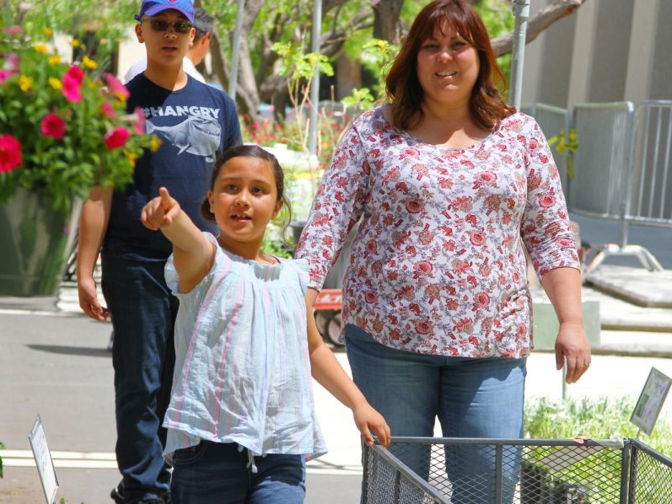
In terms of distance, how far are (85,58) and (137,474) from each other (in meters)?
3.52

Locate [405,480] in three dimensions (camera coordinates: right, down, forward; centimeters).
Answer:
(15, 48, 445)

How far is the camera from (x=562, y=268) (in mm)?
5613

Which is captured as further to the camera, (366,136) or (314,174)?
(314,174)

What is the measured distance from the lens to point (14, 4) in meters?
4.80

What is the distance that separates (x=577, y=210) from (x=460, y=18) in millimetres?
18260

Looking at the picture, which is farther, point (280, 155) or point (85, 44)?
point (280, 155)

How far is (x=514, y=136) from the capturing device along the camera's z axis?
18.4 ft

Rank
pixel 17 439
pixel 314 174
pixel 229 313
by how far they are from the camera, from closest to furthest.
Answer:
pixel 229 313, pixel 17 439, pixel 314 174

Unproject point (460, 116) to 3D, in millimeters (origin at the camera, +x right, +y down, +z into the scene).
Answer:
(335, -363, 5667)

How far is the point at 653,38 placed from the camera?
33485mm

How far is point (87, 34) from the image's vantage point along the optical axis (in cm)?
438

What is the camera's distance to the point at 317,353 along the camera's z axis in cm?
544

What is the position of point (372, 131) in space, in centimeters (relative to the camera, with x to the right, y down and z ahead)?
(10, -32, 563)

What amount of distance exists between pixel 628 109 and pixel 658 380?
48.5 ft

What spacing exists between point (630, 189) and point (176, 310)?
1531cm

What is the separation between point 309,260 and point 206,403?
22.5 inches

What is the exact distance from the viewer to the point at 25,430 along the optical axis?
10270 mm

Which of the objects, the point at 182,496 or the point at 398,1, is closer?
the point at 182,496

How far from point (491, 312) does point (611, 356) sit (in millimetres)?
10462

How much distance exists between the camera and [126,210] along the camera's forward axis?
6874mm

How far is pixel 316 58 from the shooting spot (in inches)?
708

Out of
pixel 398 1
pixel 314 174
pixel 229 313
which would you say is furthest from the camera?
pixel 398 1
